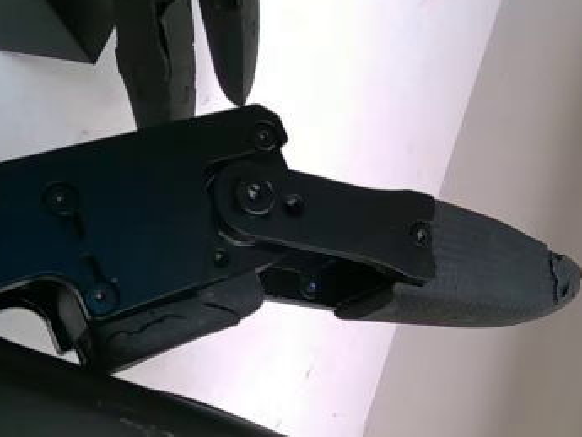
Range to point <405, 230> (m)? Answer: It's about 0.099m away.
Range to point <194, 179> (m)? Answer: It's about 0.088m away.
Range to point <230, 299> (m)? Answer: It's about 0.089m away.
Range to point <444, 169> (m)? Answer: It's about 0.673m away.
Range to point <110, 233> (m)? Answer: It's about 0.082m away.
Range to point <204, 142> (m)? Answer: It's about 0.090m away.
